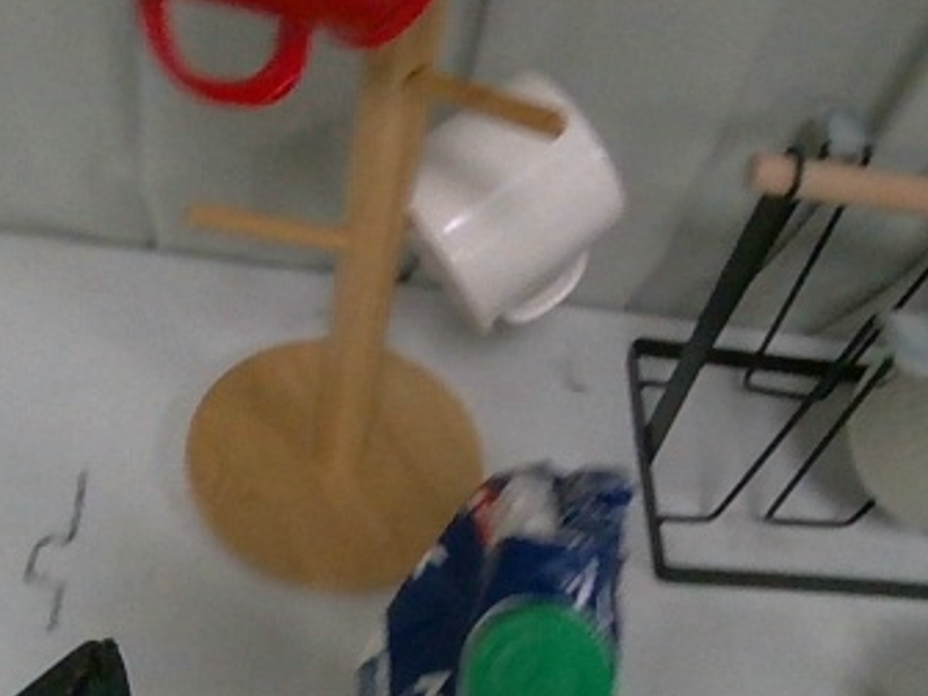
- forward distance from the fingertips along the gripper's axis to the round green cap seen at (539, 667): 8 cm
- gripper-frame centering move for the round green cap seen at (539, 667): right: 1 cm / down: 8 cm
